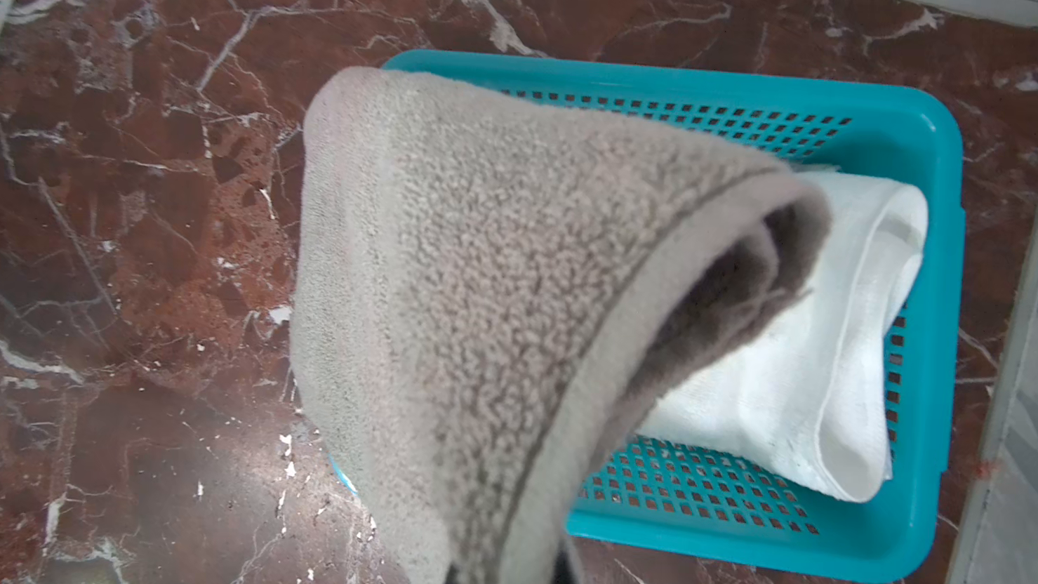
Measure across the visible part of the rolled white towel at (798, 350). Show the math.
Physical size ≈ 18.2 cm
Edge pixels: (760, 466), (856, 175)
Size in the image = √((856 − 760)² + (466 − 175)²) = 306 px
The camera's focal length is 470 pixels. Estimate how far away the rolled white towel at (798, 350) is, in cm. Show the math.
Distance = focal length × physical size ÷ size in the image = 470 × 18.2 ÷ 306 = 28.0 cm
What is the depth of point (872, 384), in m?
0.28
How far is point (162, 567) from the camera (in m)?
0.41
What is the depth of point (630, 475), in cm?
31.7
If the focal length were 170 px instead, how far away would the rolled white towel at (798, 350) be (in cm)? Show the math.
Distance = focal length × physical size ÷ size in the image = 170 × 18.2 ÷ 306 = 10.1 cm
